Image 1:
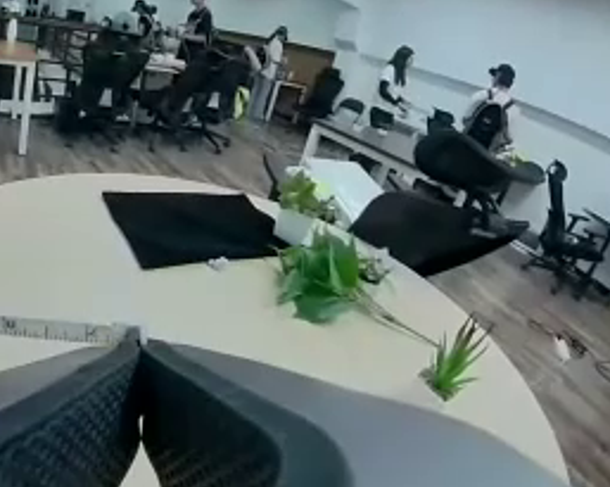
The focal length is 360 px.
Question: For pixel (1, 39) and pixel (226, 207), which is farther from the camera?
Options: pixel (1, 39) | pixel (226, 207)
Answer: pixel (1, 39)

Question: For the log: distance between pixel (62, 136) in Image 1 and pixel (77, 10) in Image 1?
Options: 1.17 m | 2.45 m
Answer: 2.45 m

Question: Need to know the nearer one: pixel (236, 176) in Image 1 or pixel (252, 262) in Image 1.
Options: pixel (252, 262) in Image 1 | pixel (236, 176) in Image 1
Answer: pixel (252, 262) in Image 1

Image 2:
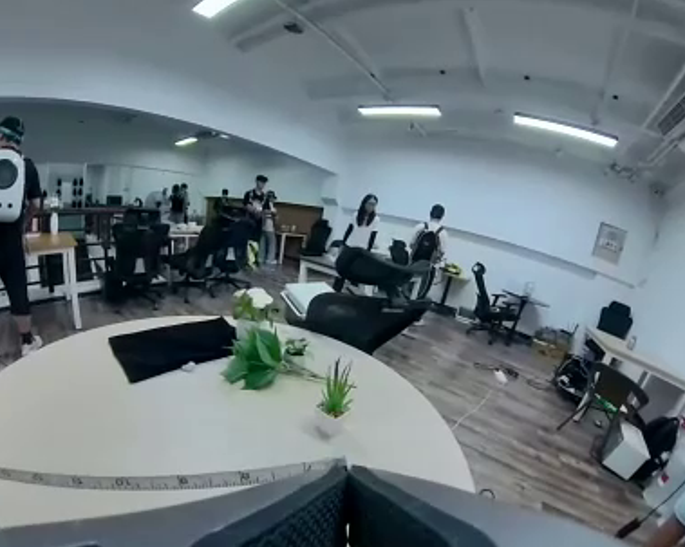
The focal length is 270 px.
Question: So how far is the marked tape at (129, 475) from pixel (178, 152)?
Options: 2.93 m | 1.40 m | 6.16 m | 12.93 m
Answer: 6.16 m

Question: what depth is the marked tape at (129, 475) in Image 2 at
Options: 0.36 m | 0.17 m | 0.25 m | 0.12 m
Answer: 0.25 m

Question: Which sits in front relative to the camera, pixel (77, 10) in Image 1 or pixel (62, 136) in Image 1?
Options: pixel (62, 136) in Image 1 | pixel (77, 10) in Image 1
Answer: pixel (62, 136) in Image 1

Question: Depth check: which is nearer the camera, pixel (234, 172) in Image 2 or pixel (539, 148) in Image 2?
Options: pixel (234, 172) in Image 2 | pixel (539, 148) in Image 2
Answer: pixel (539, 148) in Image 2

